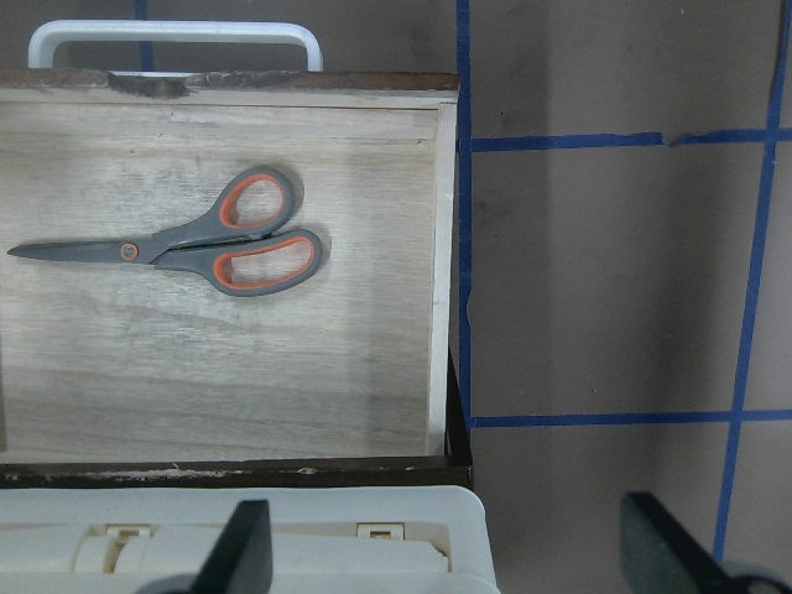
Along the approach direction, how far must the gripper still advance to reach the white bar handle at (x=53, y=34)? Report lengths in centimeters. 17.7 centimeters
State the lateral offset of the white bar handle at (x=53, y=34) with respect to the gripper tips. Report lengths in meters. Left 0.206 meters
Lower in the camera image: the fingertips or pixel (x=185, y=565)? Pixel (x=185, y=565)
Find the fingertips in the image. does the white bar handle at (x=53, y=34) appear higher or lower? Higher
